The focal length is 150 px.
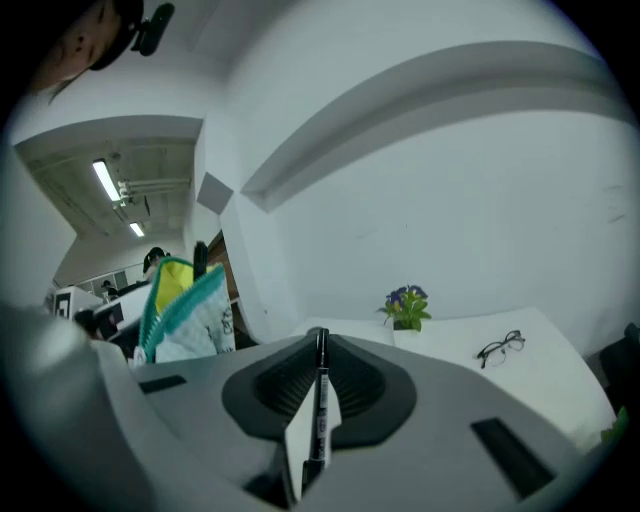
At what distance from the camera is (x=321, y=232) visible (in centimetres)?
70.3

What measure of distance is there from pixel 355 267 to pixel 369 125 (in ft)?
1.875

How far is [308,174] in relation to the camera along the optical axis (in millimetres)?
666

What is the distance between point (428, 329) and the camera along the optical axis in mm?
350

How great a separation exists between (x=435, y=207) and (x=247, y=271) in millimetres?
991

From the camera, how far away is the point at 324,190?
25.11 inches

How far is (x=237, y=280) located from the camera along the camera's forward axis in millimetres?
1059

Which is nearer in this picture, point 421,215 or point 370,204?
point 421,215

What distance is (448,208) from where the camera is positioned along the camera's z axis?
375mm

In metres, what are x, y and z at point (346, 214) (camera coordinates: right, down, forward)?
(0.102, -0.181, 0.601)

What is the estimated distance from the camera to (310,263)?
31.34 inches

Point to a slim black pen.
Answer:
(321, 400)

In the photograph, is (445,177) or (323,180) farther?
(323,180)

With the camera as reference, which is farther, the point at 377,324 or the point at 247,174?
the point at 247,174

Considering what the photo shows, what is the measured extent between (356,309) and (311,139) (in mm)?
782

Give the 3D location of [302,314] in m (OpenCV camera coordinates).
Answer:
(-0.125, 0.367, 0.953)

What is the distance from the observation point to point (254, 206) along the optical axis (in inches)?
34.67

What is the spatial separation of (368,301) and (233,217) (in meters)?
0.925
